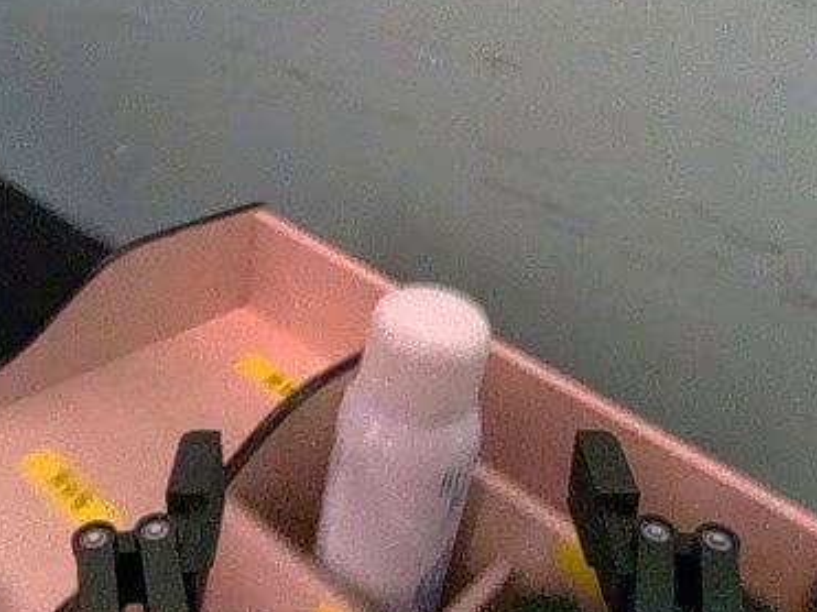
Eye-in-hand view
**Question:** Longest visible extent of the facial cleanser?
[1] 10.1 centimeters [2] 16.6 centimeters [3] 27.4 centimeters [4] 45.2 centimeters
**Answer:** 1

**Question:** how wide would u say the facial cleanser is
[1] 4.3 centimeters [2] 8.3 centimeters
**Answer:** 1

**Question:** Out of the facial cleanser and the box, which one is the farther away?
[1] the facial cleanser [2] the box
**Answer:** 2

